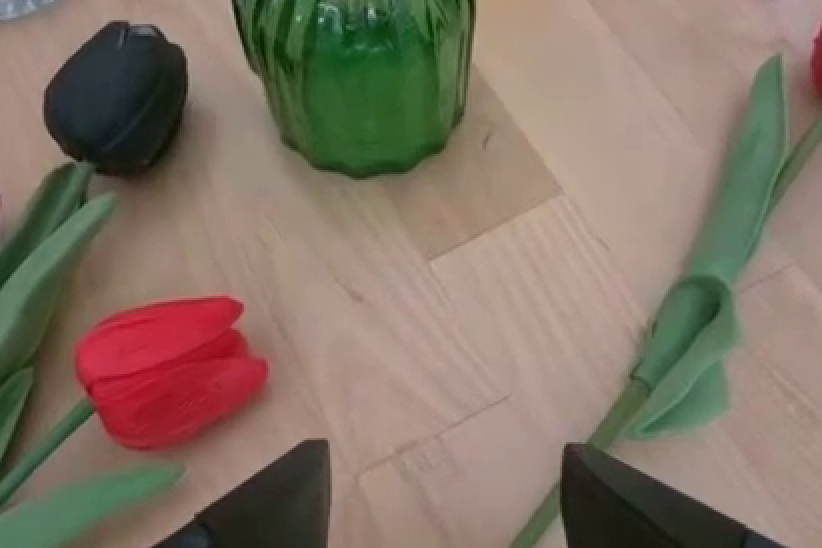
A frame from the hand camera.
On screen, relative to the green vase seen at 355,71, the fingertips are lower.
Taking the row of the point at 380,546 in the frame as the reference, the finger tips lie above it.
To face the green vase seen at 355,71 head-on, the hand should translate 1.9 centimetres left and 6.5 centimetres up.
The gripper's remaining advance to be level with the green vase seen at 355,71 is 7.9 centimetres.
